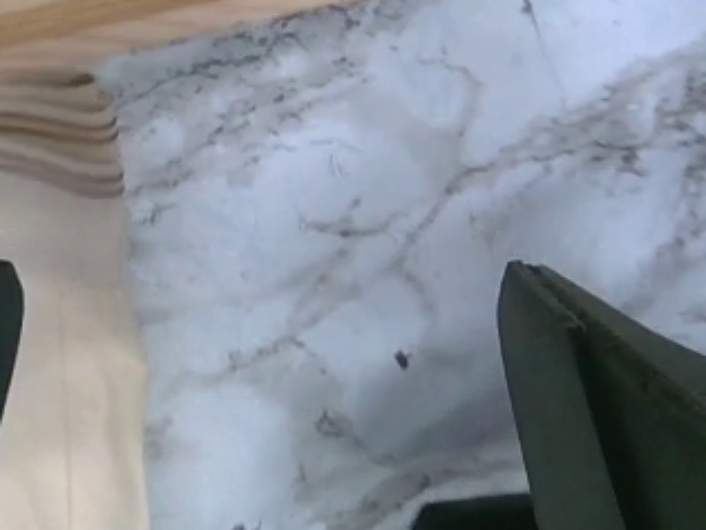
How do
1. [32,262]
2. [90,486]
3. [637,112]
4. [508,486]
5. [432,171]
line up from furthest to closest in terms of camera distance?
[508,486] → [637,112] → [432,171] → [90,486] → [32,262]

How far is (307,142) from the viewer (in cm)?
25.6

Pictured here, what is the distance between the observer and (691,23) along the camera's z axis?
0.298 metres

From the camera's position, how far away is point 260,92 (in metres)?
0.244

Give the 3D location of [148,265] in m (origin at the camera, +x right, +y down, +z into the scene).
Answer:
(-0.059, 0.000, 0.250)

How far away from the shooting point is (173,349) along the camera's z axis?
0.264 m

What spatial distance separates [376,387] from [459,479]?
5.8 centimetres

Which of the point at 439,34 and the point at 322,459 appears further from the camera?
the point at 322,459

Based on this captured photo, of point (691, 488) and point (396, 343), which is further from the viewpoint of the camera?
point (396, 343)

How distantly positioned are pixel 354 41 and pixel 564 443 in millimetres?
158

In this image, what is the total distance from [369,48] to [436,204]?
0.058 metres

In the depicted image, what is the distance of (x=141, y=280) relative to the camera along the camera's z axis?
0.251 m

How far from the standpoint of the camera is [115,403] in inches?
9.75

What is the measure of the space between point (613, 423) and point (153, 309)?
0.580 feet

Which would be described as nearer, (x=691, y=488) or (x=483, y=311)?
(x=691, y=488)

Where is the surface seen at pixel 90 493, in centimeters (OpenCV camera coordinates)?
(-7.6, 6.6, 25.7)

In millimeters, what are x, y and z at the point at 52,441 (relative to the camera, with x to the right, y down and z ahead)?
(-84, 49, 245)

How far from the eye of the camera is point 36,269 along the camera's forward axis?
0.725 feet

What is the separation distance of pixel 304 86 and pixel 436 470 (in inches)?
6.05

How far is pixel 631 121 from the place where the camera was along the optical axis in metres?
0.304

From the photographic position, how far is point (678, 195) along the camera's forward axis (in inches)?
12.81

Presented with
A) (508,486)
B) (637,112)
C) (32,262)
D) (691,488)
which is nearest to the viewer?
(691,488)

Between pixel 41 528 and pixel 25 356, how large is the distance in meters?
0.056
